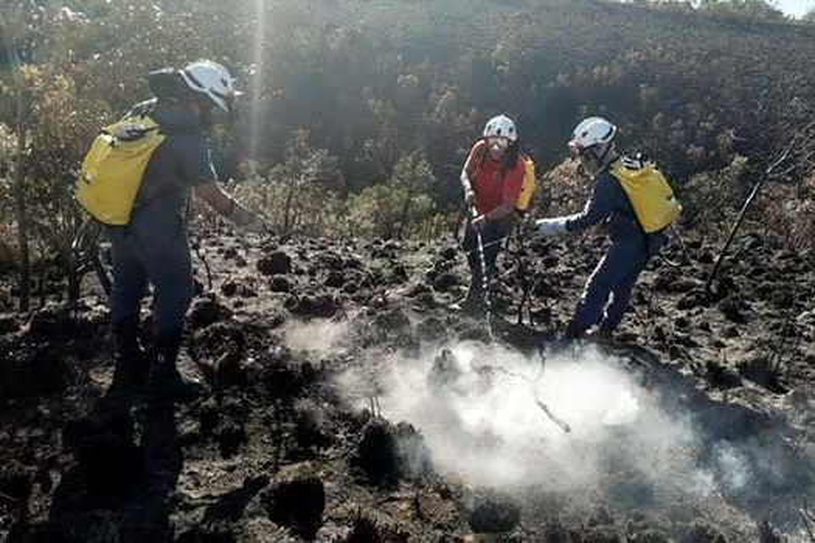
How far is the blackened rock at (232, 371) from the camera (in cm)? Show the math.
Endpoints: (227, 351), (227, 387)
Actual size ≈ 26.0 cm
Size in pixels = 387 - 351 = 36 px
Focal length ≈ 760 px
Depth = focal length × actual size / size in pixels = 760 × 26.0 / 36 = 548.9 cm
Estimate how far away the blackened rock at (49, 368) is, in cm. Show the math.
Endpoints: (46, 347), (46, 396)
Actual size ≈ 35.8 cm
Size in pixels = 396 - 347 = 49 px
Depth = focal length × actual size / size in pixels = 760 × 35.8 / 49 = 555.3 cm
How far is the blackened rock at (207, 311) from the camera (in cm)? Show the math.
Endpoints: (189, 325), (230, 310)
Actual size ≈ 39.1 cm
Size in pixels = √((230 - 189)² + (325 - 310)²) = 44 px
Depth = focal length × actual size / size in pixels = 760 × 39.1 / 44 = 675.4 cm
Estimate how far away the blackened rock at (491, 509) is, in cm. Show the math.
Endpoints: (468, 512), (520, 512)
Actual size ≈ 28.5 cm
Size in pixels = 520 - 468 = 52 px
Depth = focal length × actual size / size in pixels = 760 × 28.5 / 52 = 416.5 cm
